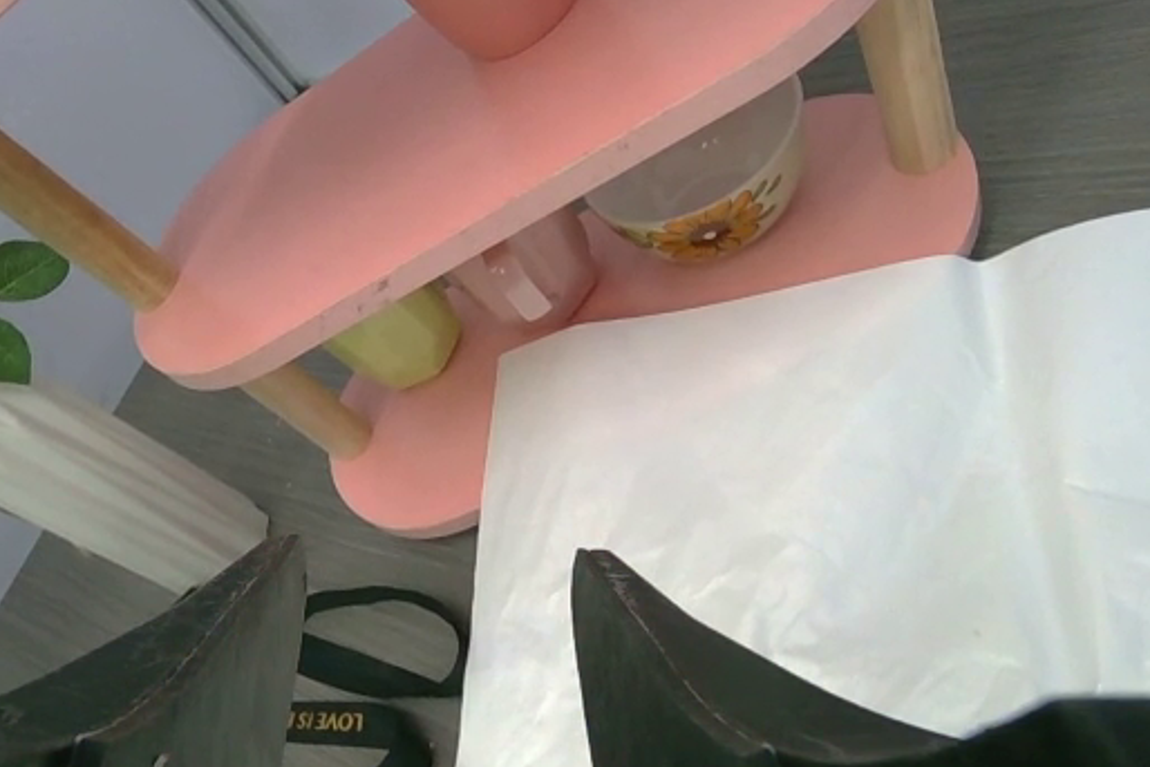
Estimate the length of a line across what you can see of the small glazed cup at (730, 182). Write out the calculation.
Physical size ≈ 9.0 cm
Edges: (629, 241), (802, 142)
Size in the image = √((802 − 629)² + (241 − 142)²) = 199 px
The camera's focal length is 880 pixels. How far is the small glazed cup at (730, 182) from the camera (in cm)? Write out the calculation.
Distance from the camera = focal length × physical size / size in the image = 880 × 9.0 / 199 = 39.8 cm
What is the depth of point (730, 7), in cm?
30.9
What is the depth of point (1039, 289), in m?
0.384
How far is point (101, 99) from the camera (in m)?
0.839
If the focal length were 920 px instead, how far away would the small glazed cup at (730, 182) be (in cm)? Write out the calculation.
Distance from the camera = focal length × physical size / size in the image = 920 × 9.0 / 199 = 41.6 cm
